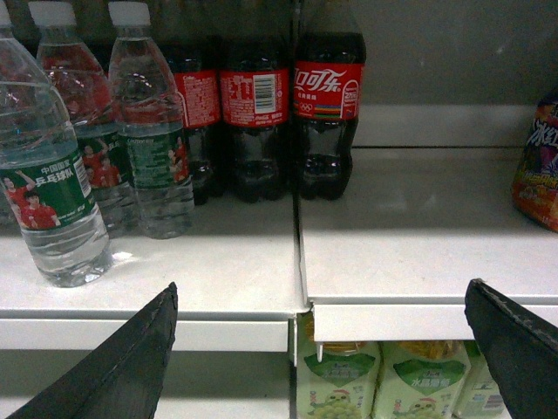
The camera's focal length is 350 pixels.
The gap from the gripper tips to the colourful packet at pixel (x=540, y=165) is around 38.9 cm.
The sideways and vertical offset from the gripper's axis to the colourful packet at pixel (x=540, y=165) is 26.1 cm right and 7.0 cm down.
